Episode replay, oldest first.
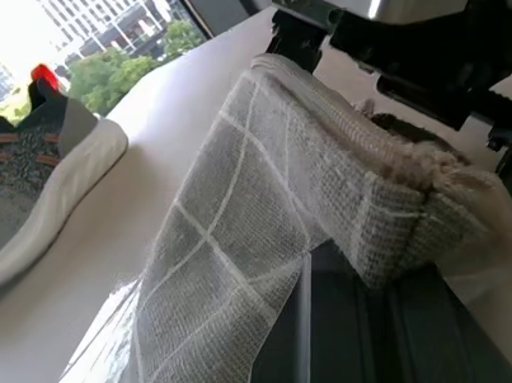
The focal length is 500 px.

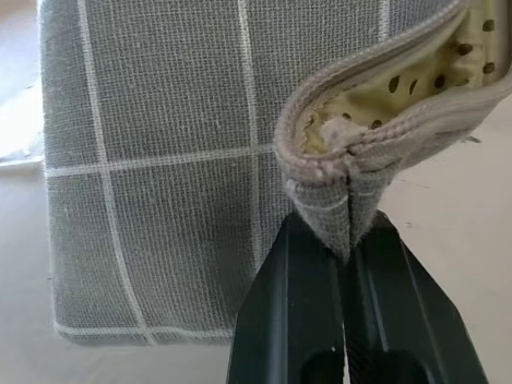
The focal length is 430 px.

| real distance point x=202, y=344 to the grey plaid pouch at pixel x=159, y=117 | 5.5 cm |
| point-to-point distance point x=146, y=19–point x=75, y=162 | 3.5 cm |
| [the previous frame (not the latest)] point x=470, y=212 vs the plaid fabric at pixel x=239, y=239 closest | point x=470, y=212 |
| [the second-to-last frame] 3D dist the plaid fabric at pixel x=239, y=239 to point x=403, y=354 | 7.0 cm |
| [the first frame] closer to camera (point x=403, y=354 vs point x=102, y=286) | point x=403, y=354 |
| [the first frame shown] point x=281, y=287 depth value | 10.3 cm |
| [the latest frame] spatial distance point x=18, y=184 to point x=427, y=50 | 16.1 cm |
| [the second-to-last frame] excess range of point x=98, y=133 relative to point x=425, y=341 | 45.2 cm |
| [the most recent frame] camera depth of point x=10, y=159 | 19.4 cm |
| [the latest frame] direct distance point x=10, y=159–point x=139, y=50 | 12.8 cm |
